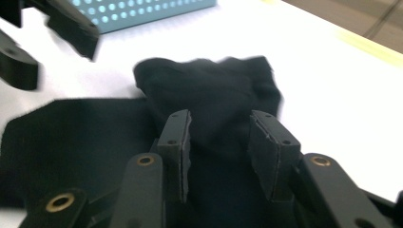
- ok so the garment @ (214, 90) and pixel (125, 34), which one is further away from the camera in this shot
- pixel (125, 34)
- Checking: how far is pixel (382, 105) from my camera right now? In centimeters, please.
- 25.6 cm
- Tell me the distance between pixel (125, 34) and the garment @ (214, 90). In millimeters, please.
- 214 mm
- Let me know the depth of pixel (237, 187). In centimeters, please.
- 15.3 cm
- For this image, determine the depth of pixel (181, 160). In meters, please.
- 0.079 m
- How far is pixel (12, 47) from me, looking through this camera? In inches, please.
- 4.4 in
